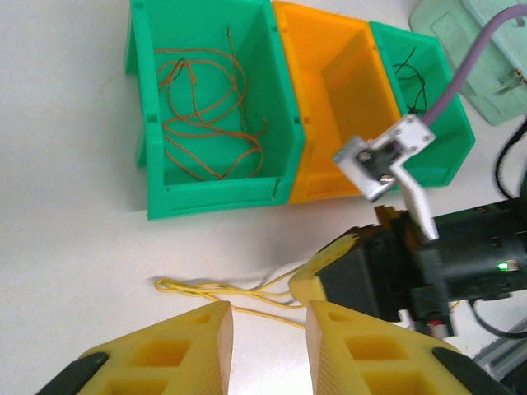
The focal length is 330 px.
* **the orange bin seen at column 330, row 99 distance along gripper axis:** 0.33 meters
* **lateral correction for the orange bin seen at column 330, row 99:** Right
